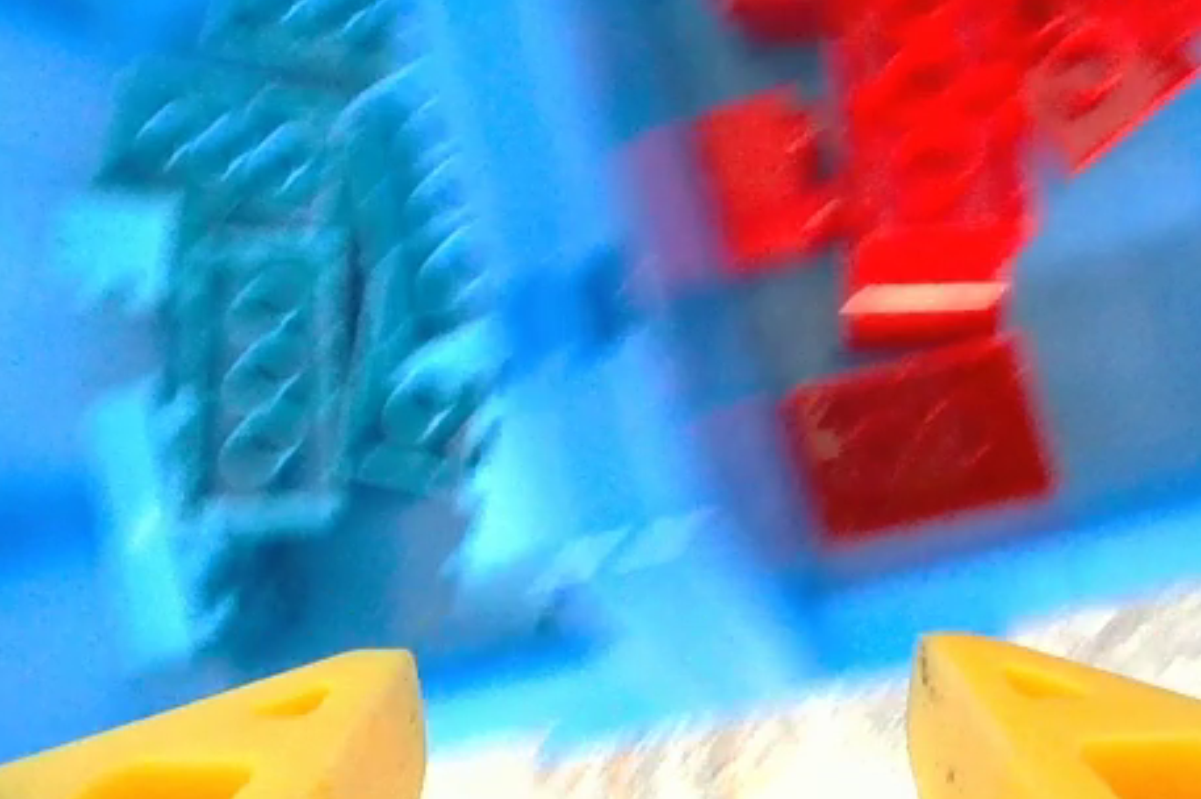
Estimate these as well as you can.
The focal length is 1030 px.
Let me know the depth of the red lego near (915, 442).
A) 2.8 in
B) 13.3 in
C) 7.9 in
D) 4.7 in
C
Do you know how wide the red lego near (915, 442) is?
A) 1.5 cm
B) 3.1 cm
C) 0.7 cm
B
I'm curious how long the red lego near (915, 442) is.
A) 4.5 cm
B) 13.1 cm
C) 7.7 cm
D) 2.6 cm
A
